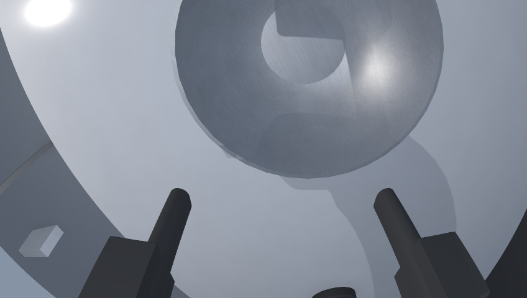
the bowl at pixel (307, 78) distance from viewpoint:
20 cm
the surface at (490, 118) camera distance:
22 cm
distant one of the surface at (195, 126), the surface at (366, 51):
the surface at (195, 126)
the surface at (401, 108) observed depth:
16 cm
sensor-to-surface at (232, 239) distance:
31 cm
